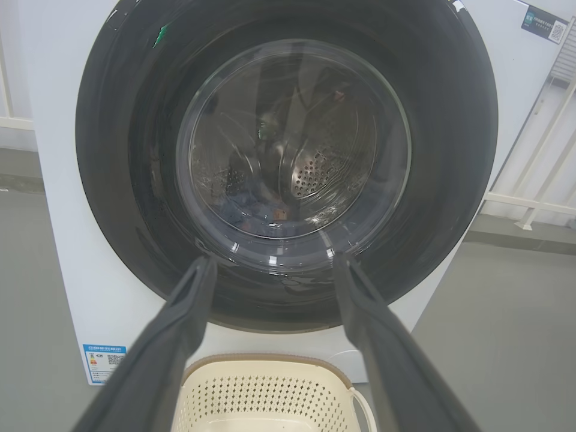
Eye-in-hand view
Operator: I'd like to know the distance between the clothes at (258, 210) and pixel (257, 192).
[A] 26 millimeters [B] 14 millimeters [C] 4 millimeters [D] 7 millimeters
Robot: [A] 26 millimeters
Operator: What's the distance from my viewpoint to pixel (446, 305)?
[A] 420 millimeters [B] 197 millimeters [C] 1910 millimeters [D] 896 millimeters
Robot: [D] 896 millimeters
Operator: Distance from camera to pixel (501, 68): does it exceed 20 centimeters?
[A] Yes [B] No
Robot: [A] Yes
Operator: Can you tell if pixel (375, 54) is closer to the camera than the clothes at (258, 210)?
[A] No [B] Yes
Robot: [B] Yes
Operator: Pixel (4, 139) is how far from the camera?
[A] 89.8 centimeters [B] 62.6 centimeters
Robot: [A] 89.8 centimeters
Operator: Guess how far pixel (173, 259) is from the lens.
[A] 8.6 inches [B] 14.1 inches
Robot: [B] 14.1 inches
